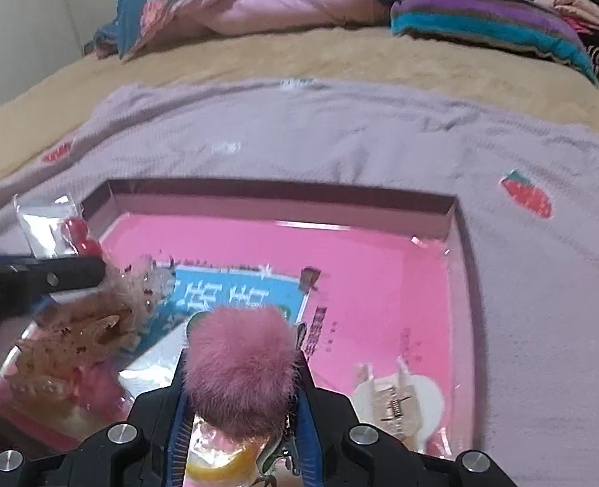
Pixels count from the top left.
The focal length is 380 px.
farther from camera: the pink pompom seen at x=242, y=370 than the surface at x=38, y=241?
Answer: No.
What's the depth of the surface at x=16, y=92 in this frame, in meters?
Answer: Around 1.802 meters.
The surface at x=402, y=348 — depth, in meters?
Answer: Around 0.207 meters.
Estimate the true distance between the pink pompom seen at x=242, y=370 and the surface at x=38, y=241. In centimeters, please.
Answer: Around 15.2 centimeters.
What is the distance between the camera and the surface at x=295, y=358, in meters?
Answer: Around 0.095 meters.
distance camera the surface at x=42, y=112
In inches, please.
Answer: Around 29.9 inches.
